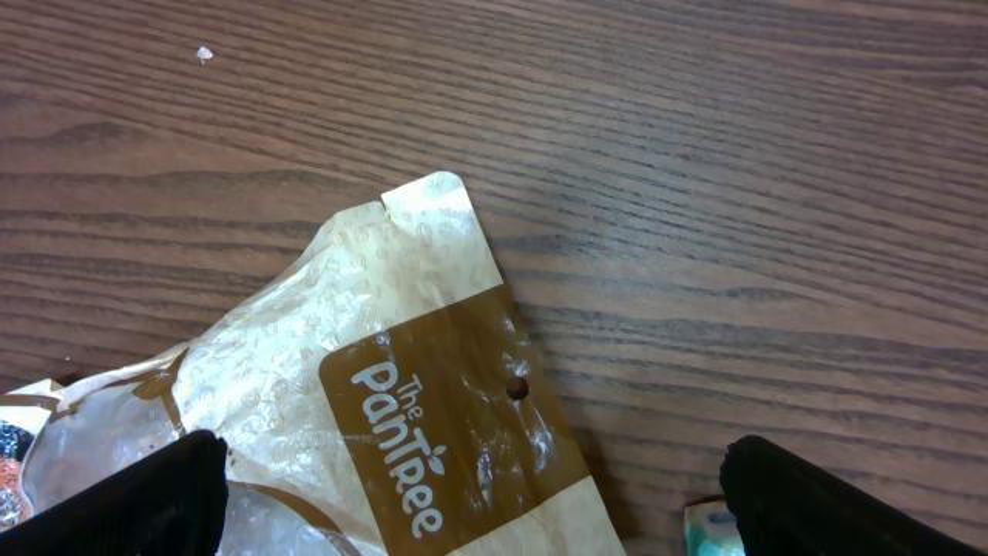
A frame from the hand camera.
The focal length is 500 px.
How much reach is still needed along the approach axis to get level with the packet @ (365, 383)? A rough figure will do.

about 5cm

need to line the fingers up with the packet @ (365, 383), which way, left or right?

left

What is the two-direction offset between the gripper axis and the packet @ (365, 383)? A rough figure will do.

left by 4cm / down by 2cm

